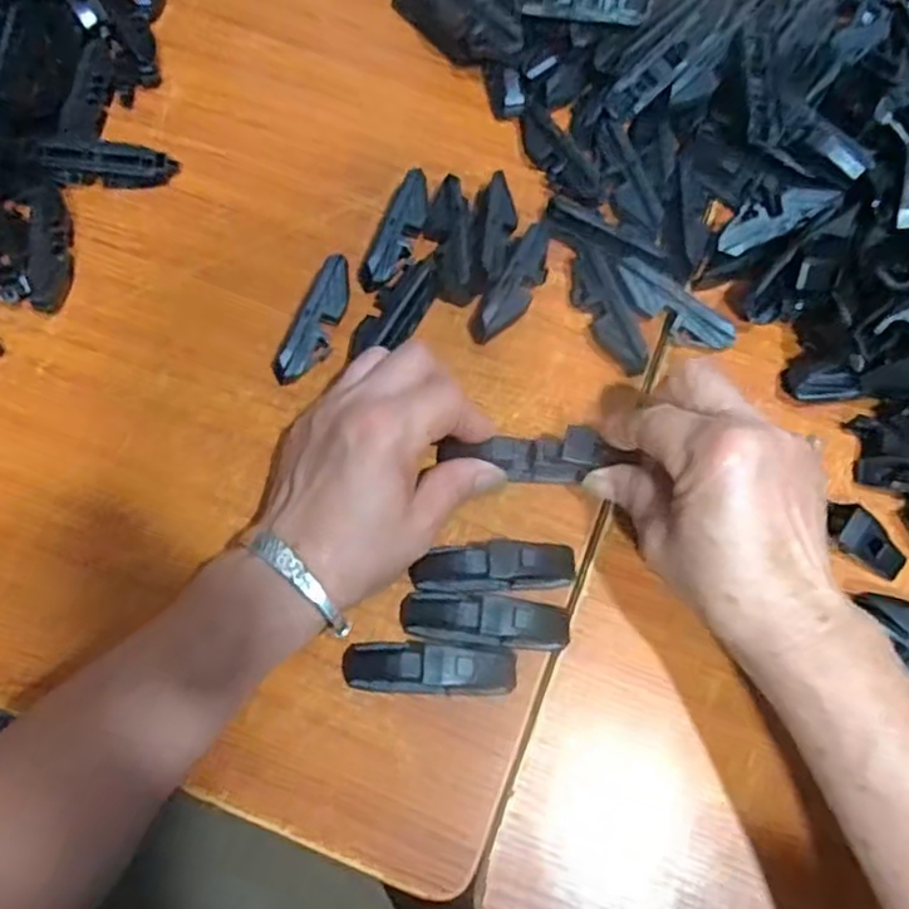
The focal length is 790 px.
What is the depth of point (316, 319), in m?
0.398
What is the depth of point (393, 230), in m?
0.426
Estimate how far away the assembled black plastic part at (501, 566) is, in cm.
37.0
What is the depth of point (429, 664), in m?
0.343
